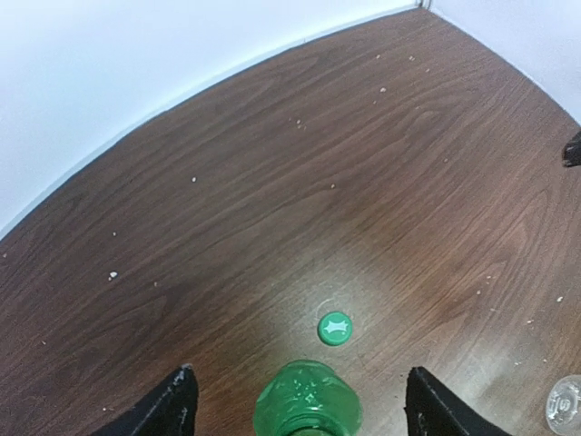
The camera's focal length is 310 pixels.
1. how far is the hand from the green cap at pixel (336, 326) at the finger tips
About 163 mm from the green cap at pixel (336, 326).
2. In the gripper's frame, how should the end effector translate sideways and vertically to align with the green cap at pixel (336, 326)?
The alignment correction needed for the green cap at pixel (336, 326) in gripper coordinates is 30 mm right and 93 mm down.
